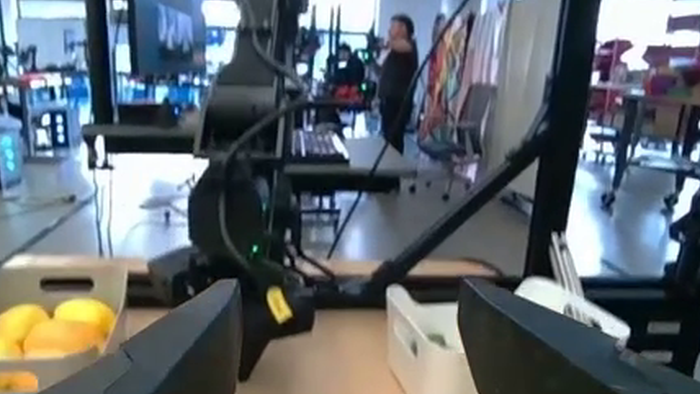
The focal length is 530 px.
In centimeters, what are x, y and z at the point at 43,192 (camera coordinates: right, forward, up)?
(-273.5, 449.9, 4.6)

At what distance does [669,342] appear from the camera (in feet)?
2.42

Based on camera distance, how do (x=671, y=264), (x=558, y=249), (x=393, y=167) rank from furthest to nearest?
(x=393, y=167) > (x=671, y=264) > (x=558, y=249)

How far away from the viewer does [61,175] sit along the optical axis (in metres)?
4.91

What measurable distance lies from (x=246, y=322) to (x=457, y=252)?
9.539ft

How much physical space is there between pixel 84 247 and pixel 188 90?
2271 mm

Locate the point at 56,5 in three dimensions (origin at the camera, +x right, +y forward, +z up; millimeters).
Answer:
(-2721, 4749, 1775)

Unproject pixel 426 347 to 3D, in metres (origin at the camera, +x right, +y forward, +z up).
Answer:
(0.063, 0.450, -0.128)

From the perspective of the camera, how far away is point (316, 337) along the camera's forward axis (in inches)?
23.78

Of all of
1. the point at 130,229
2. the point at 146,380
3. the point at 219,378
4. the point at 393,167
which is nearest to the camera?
the point at 146,380

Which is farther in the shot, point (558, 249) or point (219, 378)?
point (558, 249)

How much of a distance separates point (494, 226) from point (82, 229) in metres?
2.93

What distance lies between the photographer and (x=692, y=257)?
0.75 meters

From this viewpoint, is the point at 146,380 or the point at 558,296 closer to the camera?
the point at 146,380

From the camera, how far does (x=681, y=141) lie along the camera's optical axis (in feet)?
15.35

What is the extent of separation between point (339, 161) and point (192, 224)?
935 mm

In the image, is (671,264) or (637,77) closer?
(671,264)

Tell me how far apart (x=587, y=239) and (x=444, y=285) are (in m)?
3.10

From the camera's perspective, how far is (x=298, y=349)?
0.58 metres

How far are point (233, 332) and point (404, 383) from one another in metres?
0.45

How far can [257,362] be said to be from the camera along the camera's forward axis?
503 mm

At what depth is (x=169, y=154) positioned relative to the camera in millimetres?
1287

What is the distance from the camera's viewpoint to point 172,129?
128.1 centimetres
